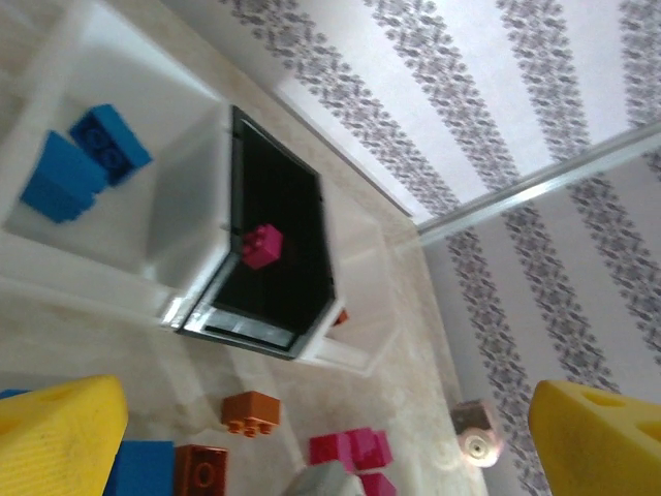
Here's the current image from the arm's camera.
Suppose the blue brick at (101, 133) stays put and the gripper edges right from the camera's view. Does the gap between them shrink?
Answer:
no
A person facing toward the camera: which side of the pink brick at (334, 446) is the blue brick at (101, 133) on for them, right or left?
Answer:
right
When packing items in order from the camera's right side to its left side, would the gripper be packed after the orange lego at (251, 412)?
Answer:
no
